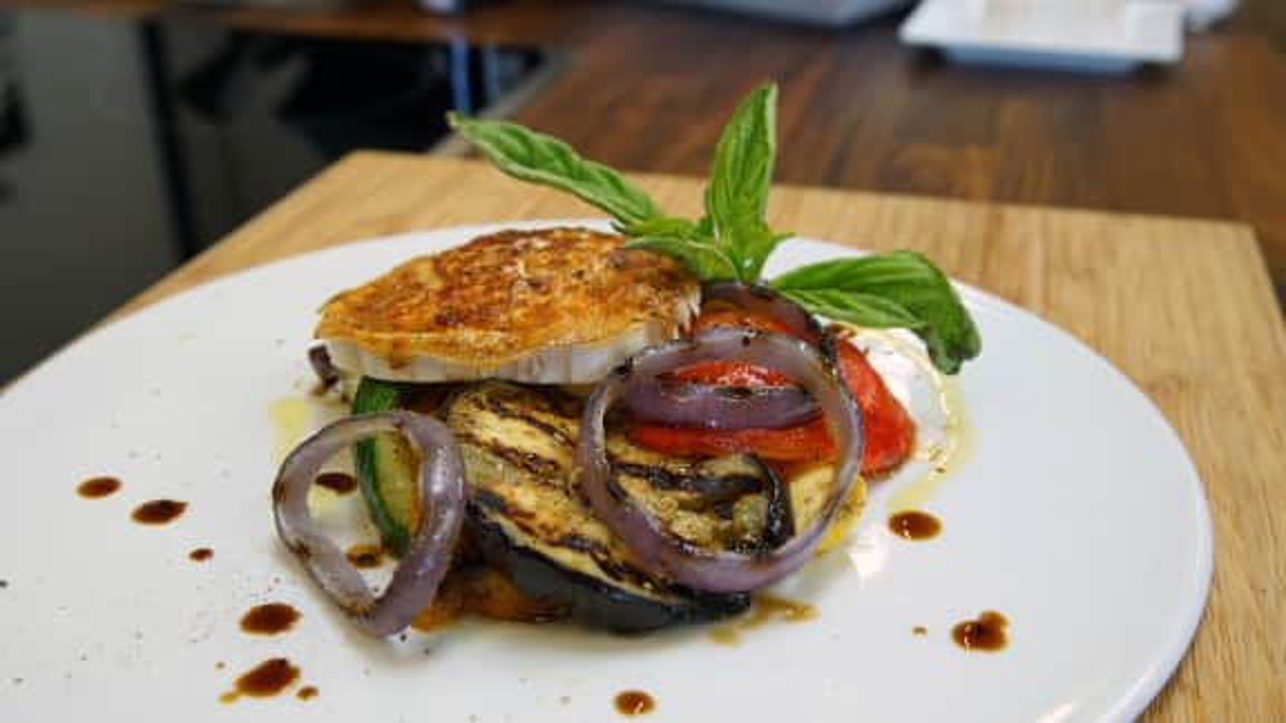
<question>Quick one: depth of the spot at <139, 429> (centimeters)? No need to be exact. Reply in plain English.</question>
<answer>The spot at <139, 429> sits about 41 cm away.</answer>
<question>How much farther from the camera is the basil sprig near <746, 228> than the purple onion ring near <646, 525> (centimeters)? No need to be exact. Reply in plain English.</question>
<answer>Close to 7 cm.</answer>
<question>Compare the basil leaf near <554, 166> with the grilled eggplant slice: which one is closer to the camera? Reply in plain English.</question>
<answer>The grilled eggplant slice is closest.</answer>
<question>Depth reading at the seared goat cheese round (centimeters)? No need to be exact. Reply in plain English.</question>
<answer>Maybe 39 cm.</answer>
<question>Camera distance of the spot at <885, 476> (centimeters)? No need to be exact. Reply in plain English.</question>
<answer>Estimated at 40 cm.</answer>
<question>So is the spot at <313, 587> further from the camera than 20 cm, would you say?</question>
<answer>Yep.</answer>
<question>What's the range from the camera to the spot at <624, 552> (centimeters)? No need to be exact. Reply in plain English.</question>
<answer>Around 35 cm.</answer>
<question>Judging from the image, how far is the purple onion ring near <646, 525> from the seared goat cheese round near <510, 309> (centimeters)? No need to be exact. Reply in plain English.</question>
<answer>It comes to 7 cm.</answer>
